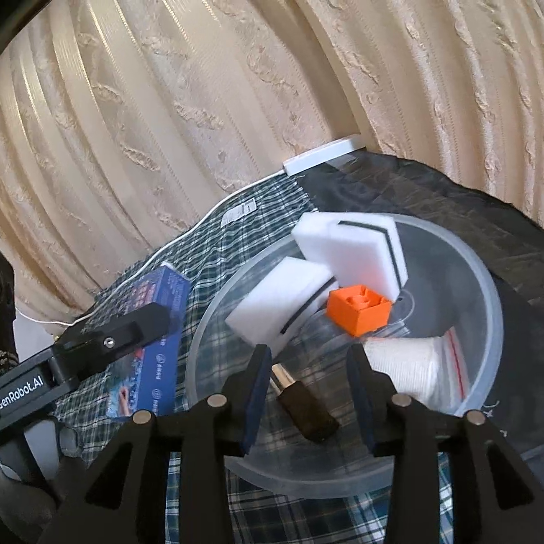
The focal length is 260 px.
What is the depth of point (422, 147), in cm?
49.1
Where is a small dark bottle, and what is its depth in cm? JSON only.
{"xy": [305, 402], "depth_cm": 14.0}
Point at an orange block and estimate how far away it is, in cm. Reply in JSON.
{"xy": [359, 308], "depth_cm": 16.3}
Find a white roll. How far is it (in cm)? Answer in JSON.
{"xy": [409, 364], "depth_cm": 11.5}
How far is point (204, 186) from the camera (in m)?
0.51
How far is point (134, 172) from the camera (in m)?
0.44
